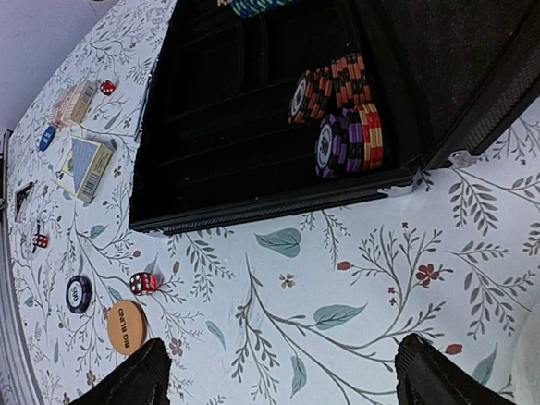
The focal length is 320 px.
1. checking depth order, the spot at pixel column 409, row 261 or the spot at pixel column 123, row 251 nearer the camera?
spot at pixel column 409, row 261
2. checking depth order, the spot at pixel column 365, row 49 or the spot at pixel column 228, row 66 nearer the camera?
spot at pixel column 365, row 49
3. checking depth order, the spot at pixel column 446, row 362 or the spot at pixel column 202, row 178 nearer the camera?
spot at pixel column 446, row 362
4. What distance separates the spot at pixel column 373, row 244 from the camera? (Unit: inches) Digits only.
7.2
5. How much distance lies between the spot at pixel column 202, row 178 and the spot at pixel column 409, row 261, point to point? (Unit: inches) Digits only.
6.4
